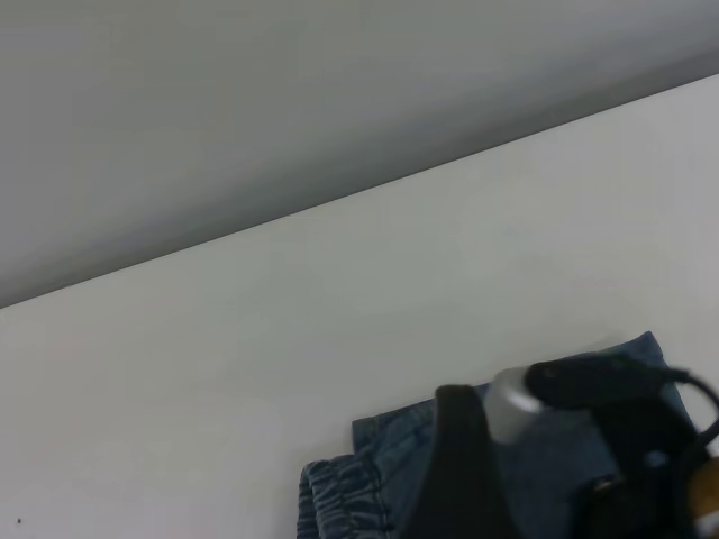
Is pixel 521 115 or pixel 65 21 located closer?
pixel 65 21

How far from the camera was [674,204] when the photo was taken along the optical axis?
568 millimetres

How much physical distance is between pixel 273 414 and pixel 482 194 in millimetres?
262

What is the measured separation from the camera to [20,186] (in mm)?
543

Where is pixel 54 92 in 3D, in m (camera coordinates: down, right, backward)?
(-0.126, -0.213, -0.474)

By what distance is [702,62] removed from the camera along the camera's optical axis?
27.43 inches

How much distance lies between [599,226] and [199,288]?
0.339 metres

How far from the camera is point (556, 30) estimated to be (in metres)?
0.589

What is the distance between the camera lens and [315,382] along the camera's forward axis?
0.526 meters

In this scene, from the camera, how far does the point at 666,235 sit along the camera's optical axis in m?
0.552

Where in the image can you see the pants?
(388, 444)

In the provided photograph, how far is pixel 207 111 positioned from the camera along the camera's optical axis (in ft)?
1.759

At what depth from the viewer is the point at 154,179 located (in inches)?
22.96

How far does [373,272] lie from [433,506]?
19.25 inches

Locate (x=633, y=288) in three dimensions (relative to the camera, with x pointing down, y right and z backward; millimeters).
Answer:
(9, 204, -531)

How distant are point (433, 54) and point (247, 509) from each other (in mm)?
377
